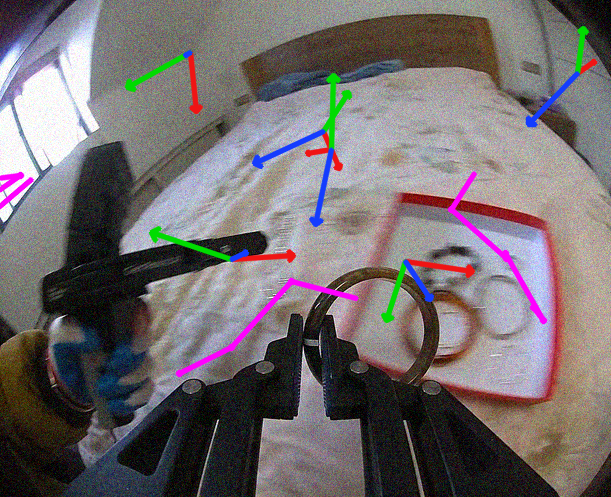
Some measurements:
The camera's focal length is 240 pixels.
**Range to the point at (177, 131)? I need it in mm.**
It's roughly 1463 mm from the lens.

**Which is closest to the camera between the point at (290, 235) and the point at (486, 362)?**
That would be the point at (486, 362).

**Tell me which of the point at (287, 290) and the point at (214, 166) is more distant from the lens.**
It would be the point at (214, 166).

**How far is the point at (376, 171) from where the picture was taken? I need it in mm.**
It's about 406 mm away.

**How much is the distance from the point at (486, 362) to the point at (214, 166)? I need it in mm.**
Estimated: 998 mm.

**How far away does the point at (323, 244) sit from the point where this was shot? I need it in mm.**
322 mm or so.

